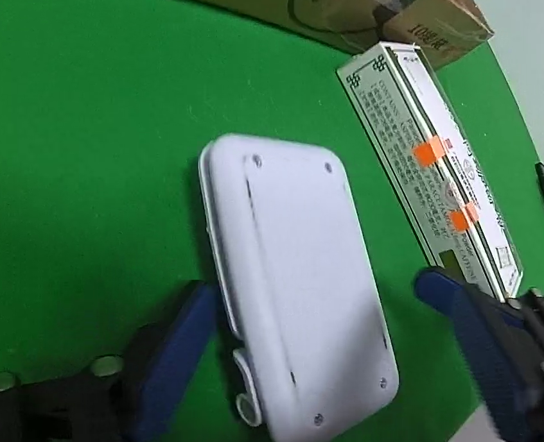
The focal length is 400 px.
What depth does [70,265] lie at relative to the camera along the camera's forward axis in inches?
4.14

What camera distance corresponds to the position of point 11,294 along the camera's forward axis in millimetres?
91

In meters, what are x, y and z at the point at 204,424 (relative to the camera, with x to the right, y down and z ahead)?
(-0.024, 0.065, 0.114)

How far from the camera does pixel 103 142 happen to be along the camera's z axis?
12.1 cm

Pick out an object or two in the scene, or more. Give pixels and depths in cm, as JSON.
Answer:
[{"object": "long white-and-green carton", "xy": [434, 179], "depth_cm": 19.3}]

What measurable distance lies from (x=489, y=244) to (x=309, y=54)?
5.76 inches

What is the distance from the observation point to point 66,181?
0.362 ft

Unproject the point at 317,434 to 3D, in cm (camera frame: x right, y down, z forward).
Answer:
(1.2, 6.8, 11.1)

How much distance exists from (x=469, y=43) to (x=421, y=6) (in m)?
0.077

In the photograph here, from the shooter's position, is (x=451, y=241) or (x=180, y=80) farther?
(x=451, y=241)

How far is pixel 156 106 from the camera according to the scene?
138 mm

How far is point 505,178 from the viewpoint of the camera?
15.49 inches

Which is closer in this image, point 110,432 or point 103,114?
point 110,432

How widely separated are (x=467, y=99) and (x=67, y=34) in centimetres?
40.1

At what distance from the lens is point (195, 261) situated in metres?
0.132

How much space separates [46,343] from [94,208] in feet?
0.143

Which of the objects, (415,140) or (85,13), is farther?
(415,140)

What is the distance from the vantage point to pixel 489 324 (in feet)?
0.303
